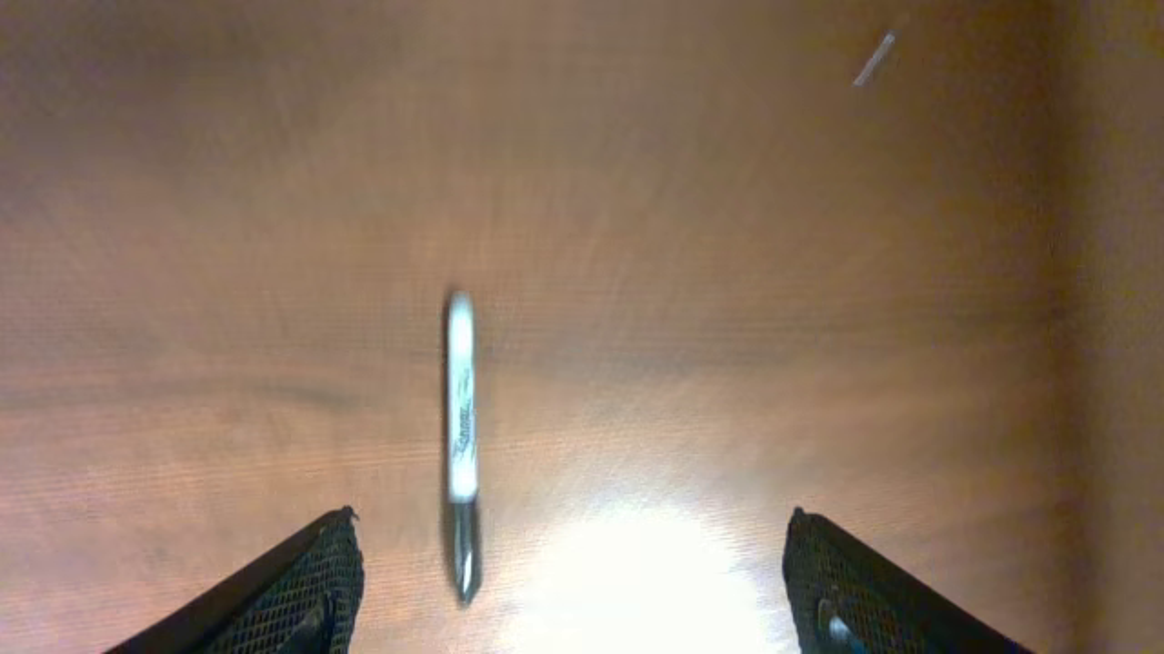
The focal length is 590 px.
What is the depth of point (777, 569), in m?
0.305
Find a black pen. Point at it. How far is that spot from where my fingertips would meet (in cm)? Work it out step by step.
Where the fingertips would meet: pixel (575, 541), depth ≈ 9.5 cm
Black pen: pixel (462, 411), depth ≈ 25.8 cm
Forward = object depth - fingertip depth = 25.8 - 9.5 = 16.3 cm
Right of the fingertips ≈ -5.0 cm
Down from the fingertips ≈ 0.3 cm
Distance = √(forward² + right² + down²) = √(16.3² + (-5.0)² + 0.3²) = 17.1 cm
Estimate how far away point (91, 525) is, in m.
0.236
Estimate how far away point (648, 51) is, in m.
0.292
